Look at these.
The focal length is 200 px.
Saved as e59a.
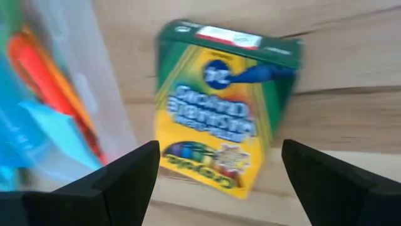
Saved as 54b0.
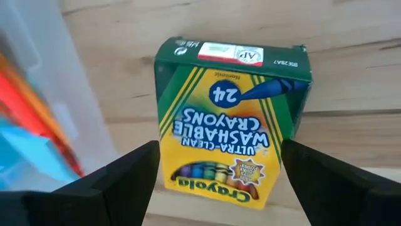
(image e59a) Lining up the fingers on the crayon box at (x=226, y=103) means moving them 1 millimetre right and 23 millimetres up.
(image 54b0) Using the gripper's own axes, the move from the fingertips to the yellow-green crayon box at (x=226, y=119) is 0 millimetres right, 17 millimetres up and 3 millimetres back.
